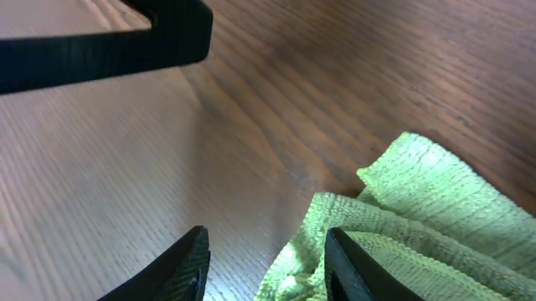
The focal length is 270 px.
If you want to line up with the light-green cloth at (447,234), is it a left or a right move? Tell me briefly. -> From what I can see, right.
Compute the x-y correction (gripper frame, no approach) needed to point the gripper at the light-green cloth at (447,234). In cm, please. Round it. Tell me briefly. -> It's 9 centimetres to the right and 2 centimetres down.
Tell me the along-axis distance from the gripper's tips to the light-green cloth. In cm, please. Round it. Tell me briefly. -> Around 3 centimetres to go.
